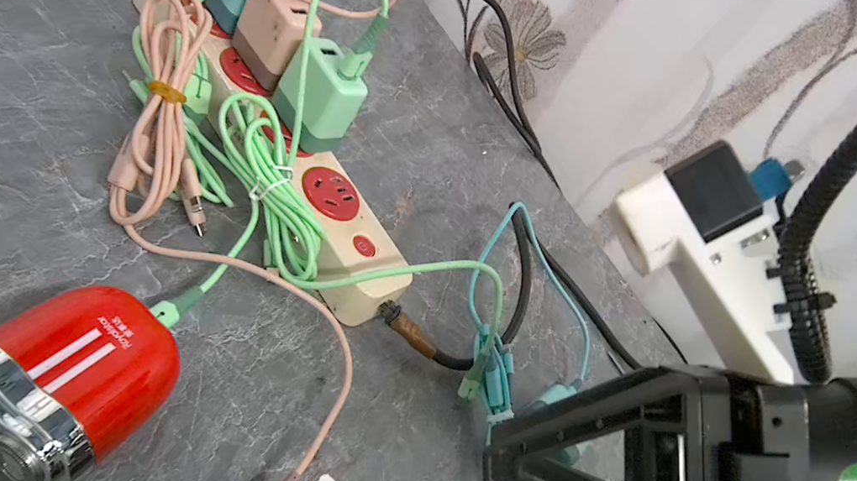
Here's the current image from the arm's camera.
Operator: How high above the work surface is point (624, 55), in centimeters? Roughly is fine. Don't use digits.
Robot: eleven centimetres
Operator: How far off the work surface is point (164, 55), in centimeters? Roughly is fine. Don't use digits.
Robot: five centimetres
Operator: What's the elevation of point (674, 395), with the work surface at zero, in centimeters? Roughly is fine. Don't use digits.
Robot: fifteen centimetres
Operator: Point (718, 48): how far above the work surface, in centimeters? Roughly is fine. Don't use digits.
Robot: eighteen centimetres
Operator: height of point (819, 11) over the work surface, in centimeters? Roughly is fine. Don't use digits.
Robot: twenty-five centimetres
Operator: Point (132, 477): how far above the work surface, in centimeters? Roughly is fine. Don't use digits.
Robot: zero centimetres
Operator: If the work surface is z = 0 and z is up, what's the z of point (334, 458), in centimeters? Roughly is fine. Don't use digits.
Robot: zero centimetres
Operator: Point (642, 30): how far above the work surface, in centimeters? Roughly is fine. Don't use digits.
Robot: fourteen centimetres
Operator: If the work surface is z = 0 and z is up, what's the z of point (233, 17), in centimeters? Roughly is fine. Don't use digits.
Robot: five centimetres
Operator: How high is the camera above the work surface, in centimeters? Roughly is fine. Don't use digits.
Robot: twenty-three centimetres
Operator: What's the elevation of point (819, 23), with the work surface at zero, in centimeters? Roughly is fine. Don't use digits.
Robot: twenty-four centimetres
